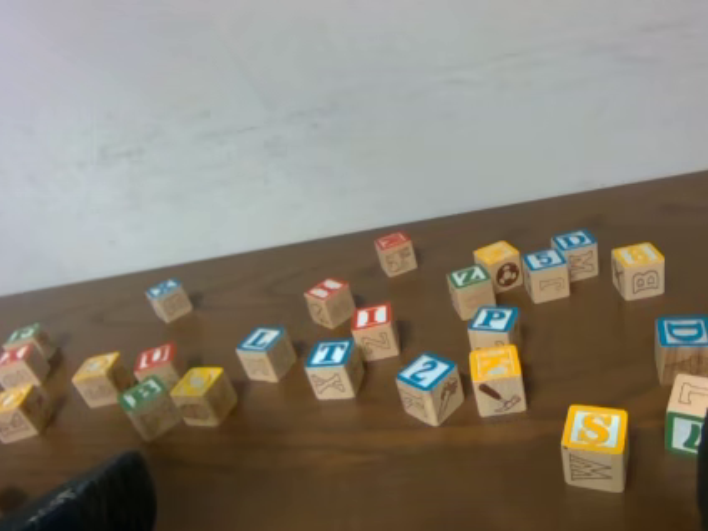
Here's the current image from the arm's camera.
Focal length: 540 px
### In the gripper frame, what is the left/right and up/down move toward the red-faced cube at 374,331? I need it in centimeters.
Move 3.4 cm to the left and 11.7 cm down.

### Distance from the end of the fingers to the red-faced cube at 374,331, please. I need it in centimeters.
About 30.8 cm from the red-faced cube at 374,331.

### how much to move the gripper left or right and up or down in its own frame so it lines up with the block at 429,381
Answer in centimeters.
In the gripper's own frame, pointing the fingers straight at the block at 429,381 calls for a shift of 0.5 cm to the right and 11.3 cm down.

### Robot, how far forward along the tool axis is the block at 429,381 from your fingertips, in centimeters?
I'd say 20.9 cm.

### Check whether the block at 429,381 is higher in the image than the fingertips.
Yes.

